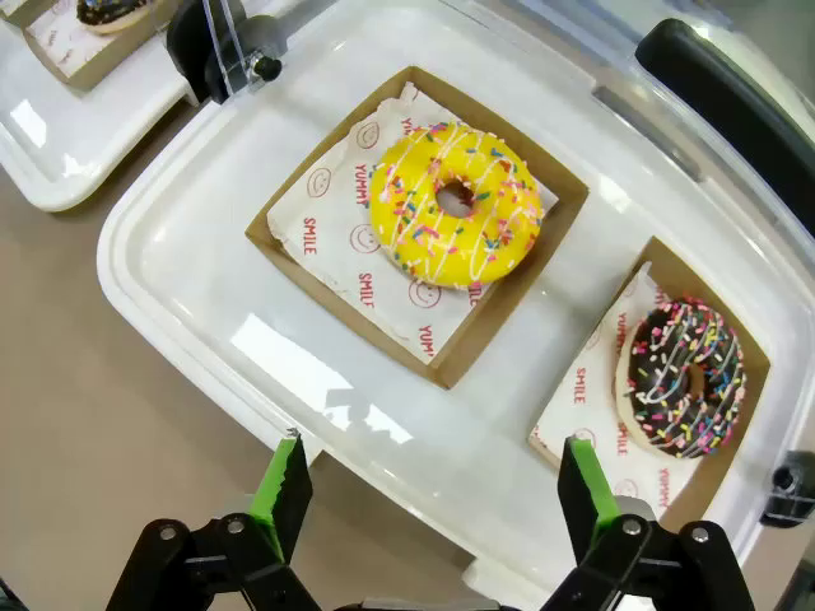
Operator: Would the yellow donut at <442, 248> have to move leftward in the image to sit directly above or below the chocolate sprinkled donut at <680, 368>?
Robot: no
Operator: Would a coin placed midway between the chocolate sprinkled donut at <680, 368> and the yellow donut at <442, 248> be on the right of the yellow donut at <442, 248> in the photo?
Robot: yes
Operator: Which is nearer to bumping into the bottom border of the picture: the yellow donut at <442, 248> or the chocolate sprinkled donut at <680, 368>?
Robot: the chocolate sprinkled donut
